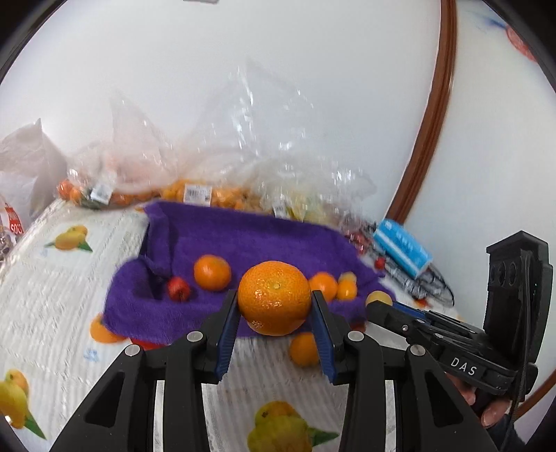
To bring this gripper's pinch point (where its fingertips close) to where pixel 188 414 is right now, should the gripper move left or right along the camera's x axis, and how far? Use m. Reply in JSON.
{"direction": "left", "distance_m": 0.024}

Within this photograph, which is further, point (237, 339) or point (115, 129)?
point (115, 129)

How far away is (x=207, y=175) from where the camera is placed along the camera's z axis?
0.36 m

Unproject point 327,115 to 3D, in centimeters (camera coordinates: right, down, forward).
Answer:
(13.7, -32.7, 47.4)

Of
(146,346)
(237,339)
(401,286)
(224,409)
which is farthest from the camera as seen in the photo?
(401,286)

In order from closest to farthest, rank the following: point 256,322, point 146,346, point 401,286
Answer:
point 256,322 < point 146,346 < point 401,286

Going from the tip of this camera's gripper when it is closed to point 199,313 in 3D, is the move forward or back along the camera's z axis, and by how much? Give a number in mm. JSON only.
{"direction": "forward", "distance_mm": 34}

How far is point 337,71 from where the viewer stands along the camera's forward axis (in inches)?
15.89

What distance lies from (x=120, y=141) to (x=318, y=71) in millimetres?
467

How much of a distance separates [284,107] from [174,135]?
0.840 ft

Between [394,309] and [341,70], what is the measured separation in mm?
569

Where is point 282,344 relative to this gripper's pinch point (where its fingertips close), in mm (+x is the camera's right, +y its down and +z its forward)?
(8, 72, 72)

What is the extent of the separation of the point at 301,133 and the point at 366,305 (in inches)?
12.19

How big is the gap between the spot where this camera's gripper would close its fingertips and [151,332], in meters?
0.12

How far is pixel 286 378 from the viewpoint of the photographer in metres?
0.17

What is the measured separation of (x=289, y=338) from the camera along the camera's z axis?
0.21m

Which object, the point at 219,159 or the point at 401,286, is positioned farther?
the point at 401,286

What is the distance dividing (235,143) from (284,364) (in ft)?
0.81

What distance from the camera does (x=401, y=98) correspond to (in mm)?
479

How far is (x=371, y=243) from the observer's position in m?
0.46

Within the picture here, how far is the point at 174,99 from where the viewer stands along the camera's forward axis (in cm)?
35.5

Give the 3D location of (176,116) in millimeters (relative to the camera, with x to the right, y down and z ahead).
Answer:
(-218, -277, 380)

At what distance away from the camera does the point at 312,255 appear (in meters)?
0.38

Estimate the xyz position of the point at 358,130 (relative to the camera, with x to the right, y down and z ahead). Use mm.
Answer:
(240, -317, 516)

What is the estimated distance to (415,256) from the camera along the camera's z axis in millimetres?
410

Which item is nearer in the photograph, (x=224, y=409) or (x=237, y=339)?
(x=224, y=409)

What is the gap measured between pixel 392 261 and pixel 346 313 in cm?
28.9
